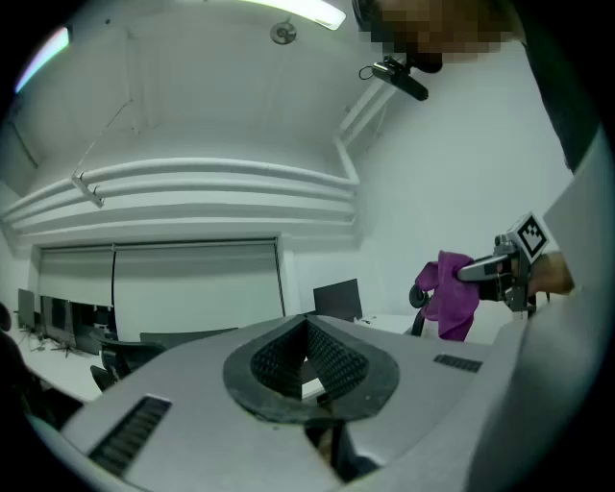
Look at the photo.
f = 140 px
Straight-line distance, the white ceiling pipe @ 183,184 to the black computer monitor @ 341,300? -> I'd say 1572 mm.
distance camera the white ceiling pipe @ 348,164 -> The camera is 1331 mm from the white ceiling pipe @ 348,164.
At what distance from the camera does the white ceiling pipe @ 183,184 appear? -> I'd estimate 789 mm.
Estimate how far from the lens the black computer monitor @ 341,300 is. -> Roughly 1253 mm.
